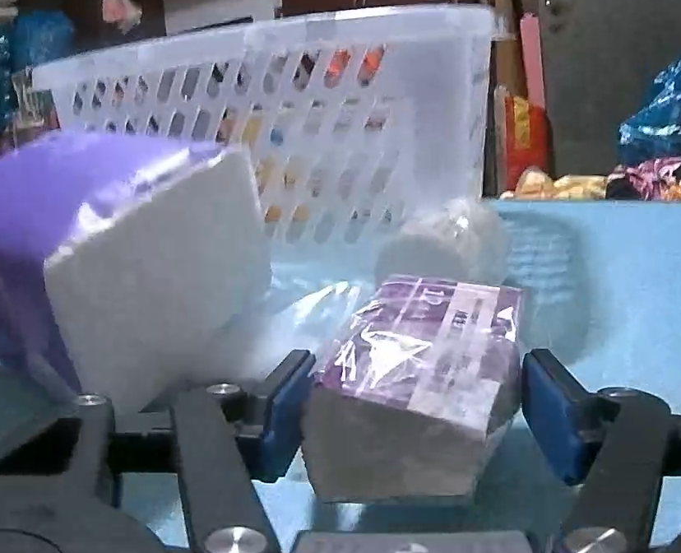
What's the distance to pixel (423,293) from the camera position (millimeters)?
150 millimetres
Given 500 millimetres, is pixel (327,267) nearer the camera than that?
Yes
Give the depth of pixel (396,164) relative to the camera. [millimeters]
292 millimetres
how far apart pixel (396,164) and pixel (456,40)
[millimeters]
67 millimetres
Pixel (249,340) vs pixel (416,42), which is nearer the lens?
Pixel (249,340)
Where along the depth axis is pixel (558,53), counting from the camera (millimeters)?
2450 millimetres
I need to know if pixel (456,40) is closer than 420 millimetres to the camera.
Yes
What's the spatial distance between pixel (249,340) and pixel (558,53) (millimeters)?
2635 millimetres
